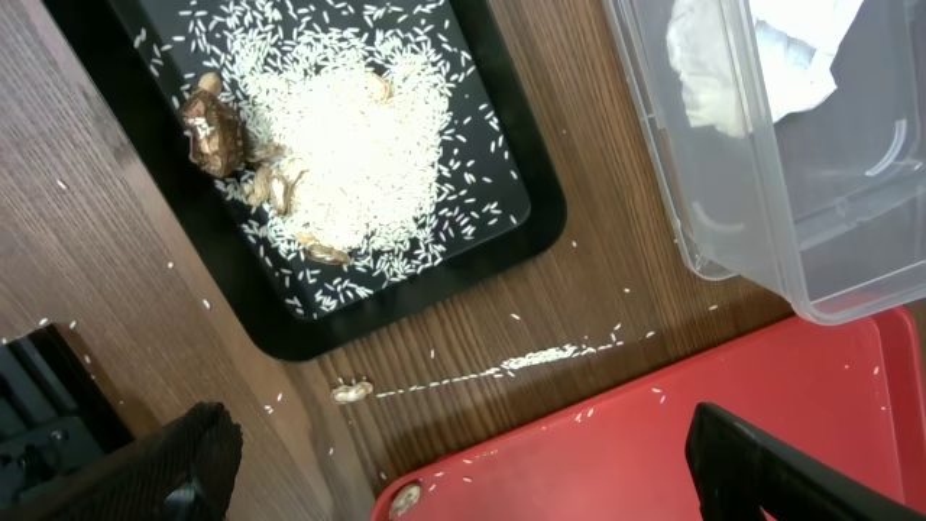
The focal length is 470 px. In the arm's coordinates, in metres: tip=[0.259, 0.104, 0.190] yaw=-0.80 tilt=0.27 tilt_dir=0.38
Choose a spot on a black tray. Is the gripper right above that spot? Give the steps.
Black tray: pixel (294, 337)
Spot straight below the gripper: (427, 249)
Error right in the image ~ -0.081 m
Error up in the image ~ -0.052 m
Image right, in the arm's axes = (cos(yaw), sin(yaw)) = (cos(-0.80), sin(-0.80)) = (0.697, -0.717)
Image up, in the arm's axes = (-sin(yaw), cos(yaw)) = (0.717, 0.697)
Move = error right * image right + error up * image up = -0.081 * (0.697, -0.717) + (-0.052) * (0.717, 0.697) = (-0.094, 0.022) m
Target = tip + move = (0.259, 0.104) + (-0.094, 0.022) = (0.165, 0.126) m
Length of the move = sqrt((-0.094)**2 + 0.022**2) = 0.097 m
Lined up (within 0.02 m)? 0.097 >= 0.02, so no
